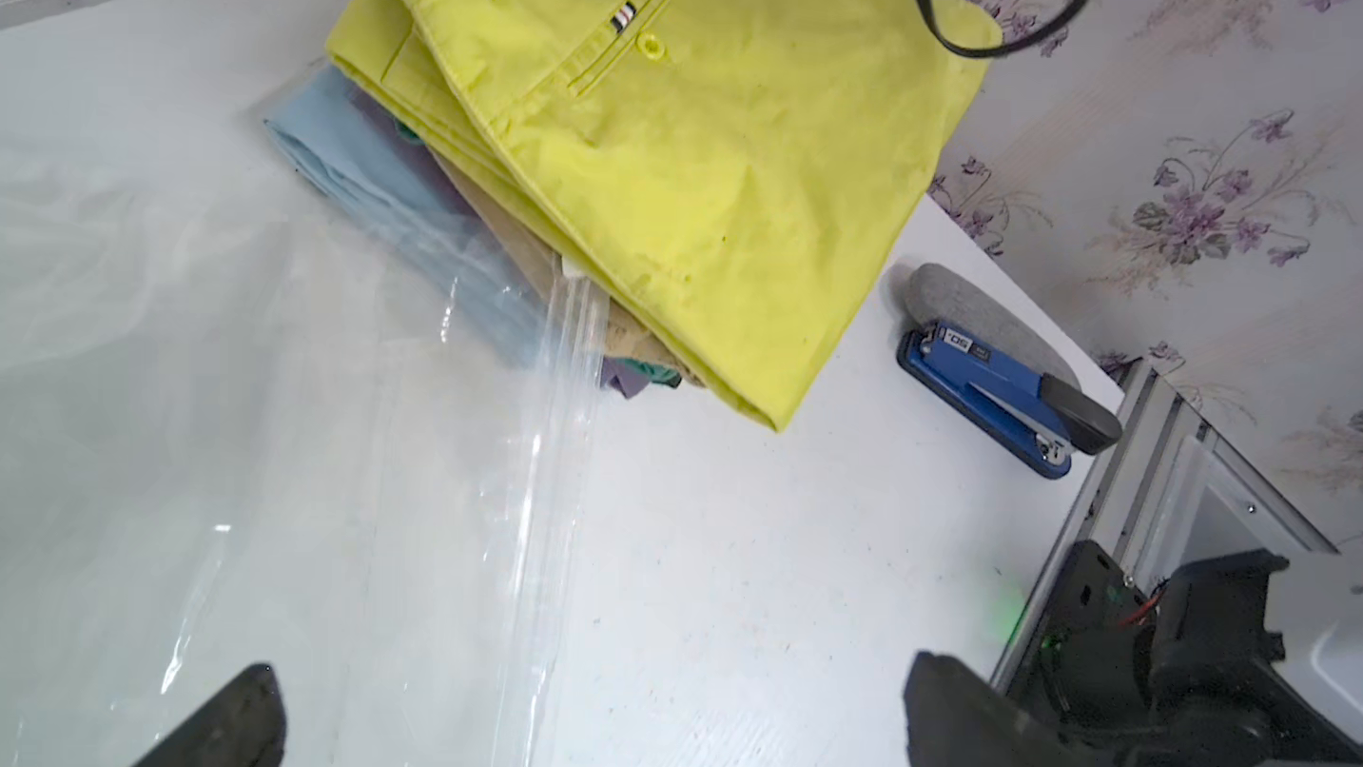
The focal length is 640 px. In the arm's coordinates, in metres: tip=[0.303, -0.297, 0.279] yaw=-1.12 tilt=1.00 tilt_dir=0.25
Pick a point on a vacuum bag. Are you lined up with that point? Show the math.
Vacuum bag: pixel (99, 360)
Going straight down, the gripper lands at: (447, 697)
Offset right in the image: about -0.197 m
Offset up in the image: about 0.146 m
Image right, in the arm's axes = (cos(yaw), sin(yaw)) = (cos(-1.12), sin(-1.12)) = (0.436, -0.900)
Image up, in the arm's axes = (-sin(yaw), cos(yaw)) = (0.900, 0.436)
Move = offset right * image right + offset up * image up = -0.197 * (0.436, -0.900) + 0.146 * (0.900, 0.436) = (0.046, 0.241) m
Target = tip + move = (0.303, -0.297) + (0.046, 0.241) = (0.349, -0.056) m
Length of the move = sqrt(0.046^2 + 0.241^2) = 0.245 m
Lined up (within 0.02 m)? 0.245 >= 0.02, so no
